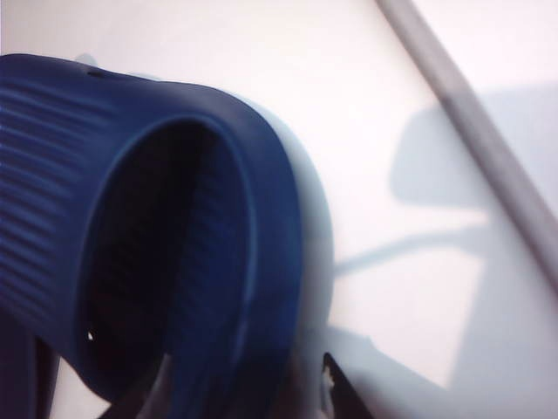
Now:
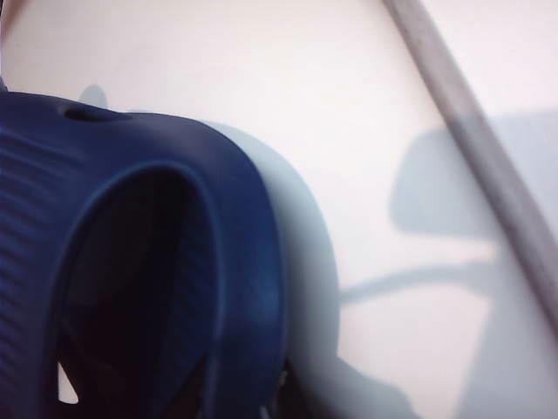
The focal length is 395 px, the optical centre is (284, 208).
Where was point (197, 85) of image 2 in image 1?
[193, 50]
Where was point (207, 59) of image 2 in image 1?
[200, 26]
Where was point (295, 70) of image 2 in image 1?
[281, 24]
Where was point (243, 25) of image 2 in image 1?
out of view
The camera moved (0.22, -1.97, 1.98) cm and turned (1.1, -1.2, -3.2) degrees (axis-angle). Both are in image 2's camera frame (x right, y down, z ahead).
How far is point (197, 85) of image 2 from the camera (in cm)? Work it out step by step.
In image 1: (193, 50)
Lens distortion: small
Corrected for the turn = (193, 50) rotated by (-1.1, 1.2, 3.2) degrees = (211, 55)
Parallax in y = 55 - 85 = -30 px
Pixels from centre = 55 - 208 = -153 px
Depth = (focal length × move down - pixels from centre × move ahead) / parallax = (395 × (-1.97) - (-153) × 1.98) / (-30) = (-778.15 - (-302.94)) / (-30) = -475.21 / (-30) = 15.8 cm
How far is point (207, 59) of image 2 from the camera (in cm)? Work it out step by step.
In image 1: (200, 26)
Lens distortion: small
Corrected for the turn = (200, 26) rotated by (-1.1, 1.2, 3.2) degrees = (219, 32)
Parallax in y = 32 - 59 = -27 px
Pixels from centre = 32 - 208 = -176 px
Depth = (focal length × move down - pixels from centre × move ahead) / parallax = (395 × (-1.97) - (-176) × 1.98) / (-27) = (-778.15 - (-348.48)) / (-27) = -429.67 / (-27) = 15.9 cm
